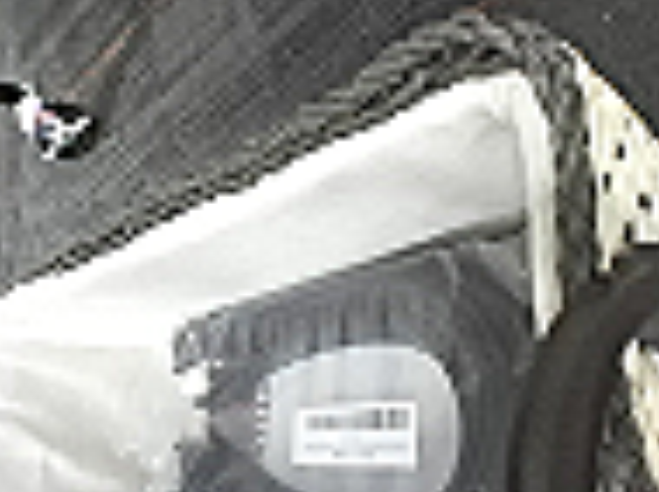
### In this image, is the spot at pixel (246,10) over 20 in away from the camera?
yes

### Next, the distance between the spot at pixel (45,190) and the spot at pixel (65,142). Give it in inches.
5.0 in

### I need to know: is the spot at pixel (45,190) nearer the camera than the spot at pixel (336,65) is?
no

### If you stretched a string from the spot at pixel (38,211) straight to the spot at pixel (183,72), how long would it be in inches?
19.8 in

